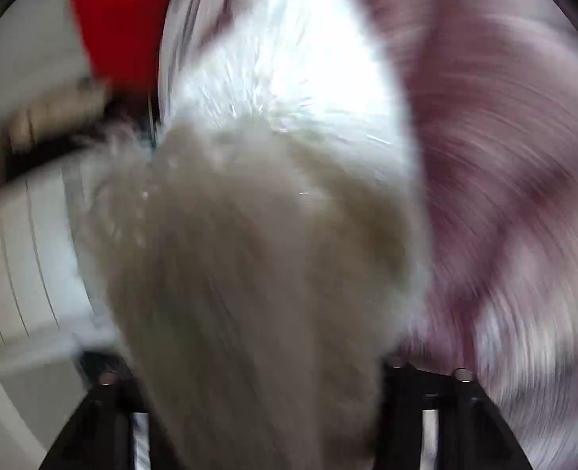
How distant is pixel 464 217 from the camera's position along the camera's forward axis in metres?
0.066

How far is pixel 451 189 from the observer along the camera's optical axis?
6.8cm

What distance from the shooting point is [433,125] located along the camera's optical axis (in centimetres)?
6.7

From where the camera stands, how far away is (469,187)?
0.204 ft

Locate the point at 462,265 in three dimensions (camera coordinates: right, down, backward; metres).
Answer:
(0.060, 0.010, -0.068)

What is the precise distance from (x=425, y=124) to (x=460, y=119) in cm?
1.4

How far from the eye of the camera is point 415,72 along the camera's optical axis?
2.55 inches

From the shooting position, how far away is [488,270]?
61 millimetres

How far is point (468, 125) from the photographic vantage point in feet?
0.185

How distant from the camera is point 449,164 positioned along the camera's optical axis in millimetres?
66

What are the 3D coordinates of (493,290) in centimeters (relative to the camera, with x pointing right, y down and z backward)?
(6.9, 1.7, -5.9)

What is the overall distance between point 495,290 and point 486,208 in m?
0.028

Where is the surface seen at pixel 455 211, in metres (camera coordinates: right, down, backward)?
(0.056, -0.009, -0.068)

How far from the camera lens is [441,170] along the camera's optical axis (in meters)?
0.069
